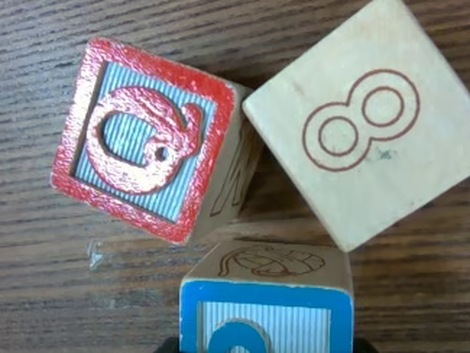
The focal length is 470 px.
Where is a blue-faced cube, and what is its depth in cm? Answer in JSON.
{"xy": [266, 319], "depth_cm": 7.8}
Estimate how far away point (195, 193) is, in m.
0.080
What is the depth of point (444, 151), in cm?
7.0
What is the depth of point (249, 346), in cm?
7.8
